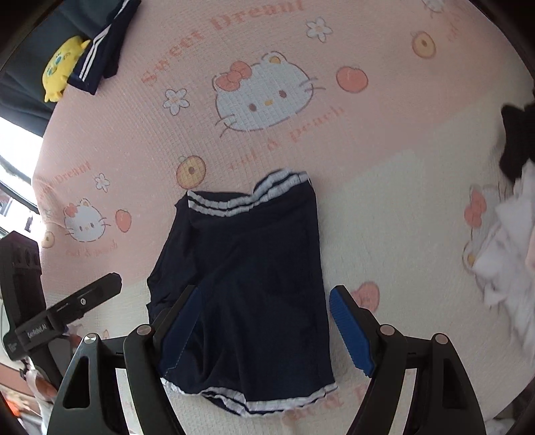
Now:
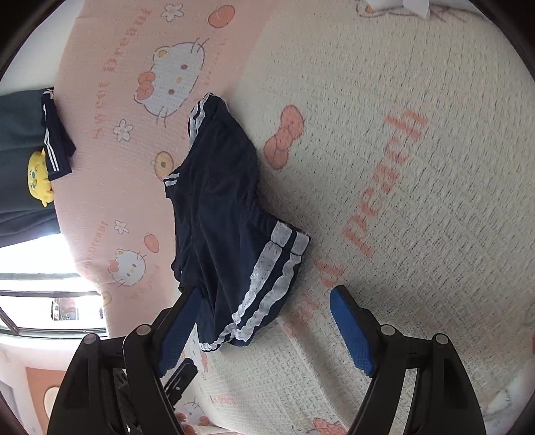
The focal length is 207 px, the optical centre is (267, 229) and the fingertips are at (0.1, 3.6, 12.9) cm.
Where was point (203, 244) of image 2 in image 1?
[215, 308]
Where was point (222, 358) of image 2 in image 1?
[184, 400]
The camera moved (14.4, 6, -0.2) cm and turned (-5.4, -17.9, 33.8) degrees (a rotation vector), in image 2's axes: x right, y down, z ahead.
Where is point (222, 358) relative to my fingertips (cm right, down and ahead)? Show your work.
Match in image 1: (184, 400)
Lens distortion: too large to triangulate
Estimated depth ≈ 23.9 cm
Right of the camera ≈ -6.2 cm
Down from the camera ≈ 17.7 cm
From the fingertips = (right, down, depth) − fingertips = (-6.2, 17.7, 23.9) − (0.1, 3.6, 12.9) = (-6.3, 14.1, 11.0) cm
Between the fingers? no
